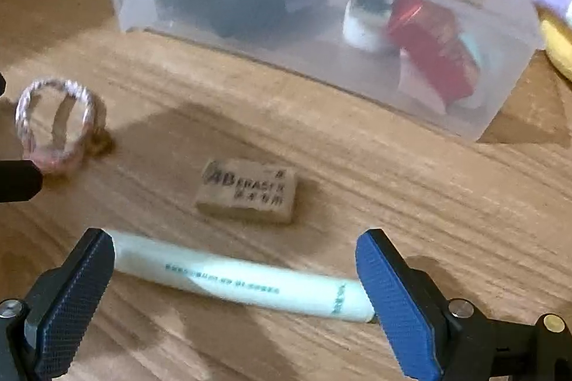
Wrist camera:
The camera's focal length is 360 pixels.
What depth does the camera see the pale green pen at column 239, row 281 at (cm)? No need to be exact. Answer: Estimated at 12 cm.
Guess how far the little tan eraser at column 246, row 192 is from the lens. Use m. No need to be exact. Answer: Maybe 0.15 m.
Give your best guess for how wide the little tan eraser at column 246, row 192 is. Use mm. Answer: Something like 26 mm.
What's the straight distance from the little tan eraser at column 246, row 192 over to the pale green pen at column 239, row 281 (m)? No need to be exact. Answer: Roughly 0.04 m.
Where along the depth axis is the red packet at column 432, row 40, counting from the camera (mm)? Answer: It's 145 mm away.
